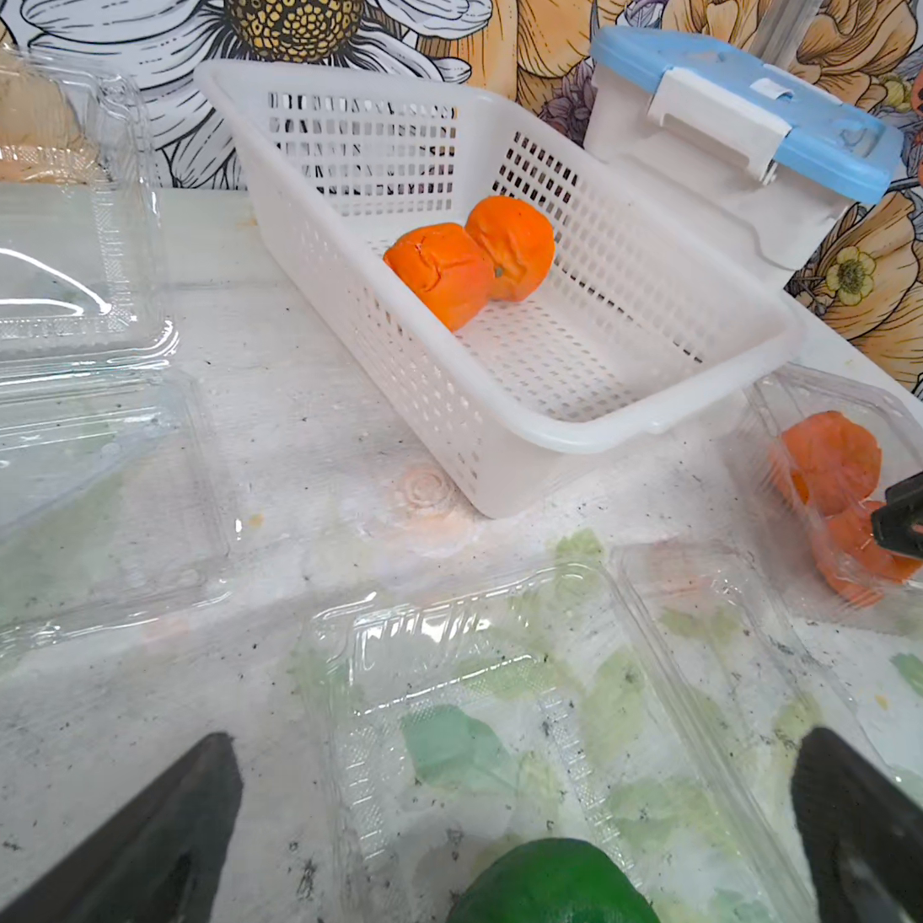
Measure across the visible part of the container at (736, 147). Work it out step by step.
Physical size ≈ 21.0 cm
Edge pixels: (594, 82), (843, 213)
Size in the image = √((843 - 594)² + (213 - 82)²) = 281 px
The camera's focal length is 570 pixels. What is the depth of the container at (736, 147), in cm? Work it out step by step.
Depth = focal length · physical size / size in the image = 570 · 21.0 / 281 = 42.6 cm
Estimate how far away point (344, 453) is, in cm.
30.2
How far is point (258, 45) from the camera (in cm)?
43.2
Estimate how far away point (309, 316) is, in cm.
36.9
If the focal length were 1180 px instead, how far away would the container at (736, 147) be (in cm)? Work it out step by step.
Depth = focal length · physical size / size in the image = 1180 · 21.0 / 281 = 88.2 cm
